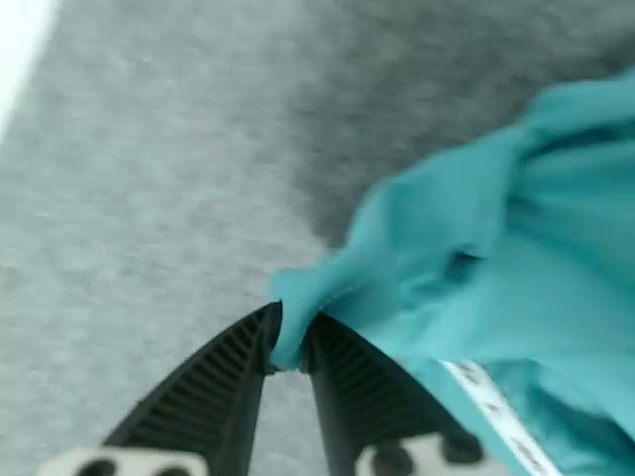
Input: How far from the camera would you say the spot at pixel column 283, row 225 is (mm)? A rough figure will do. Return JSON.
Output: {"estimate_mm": 183}
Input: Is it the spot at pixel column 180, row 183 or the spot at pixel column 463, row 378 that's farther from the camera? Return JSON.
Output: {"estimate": "spot at pixel column 180, row 183"}
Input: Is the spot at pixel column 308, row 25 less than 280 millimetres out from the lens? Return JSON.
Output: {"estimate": true}
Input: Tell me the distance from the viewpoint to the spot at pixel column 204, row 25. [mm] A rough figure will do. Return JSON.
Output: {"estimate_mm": 171}
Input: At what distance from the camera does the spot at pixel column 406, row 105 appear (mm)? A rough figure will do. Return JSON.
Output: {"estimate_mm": 161}
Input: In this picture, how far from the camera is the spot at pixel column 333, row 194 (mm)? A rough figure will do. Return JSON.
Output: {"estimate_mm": 176}
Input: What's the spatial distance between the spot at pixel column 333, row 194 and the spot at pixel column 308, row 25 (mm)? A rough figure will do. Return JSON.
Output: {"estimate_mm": 62}
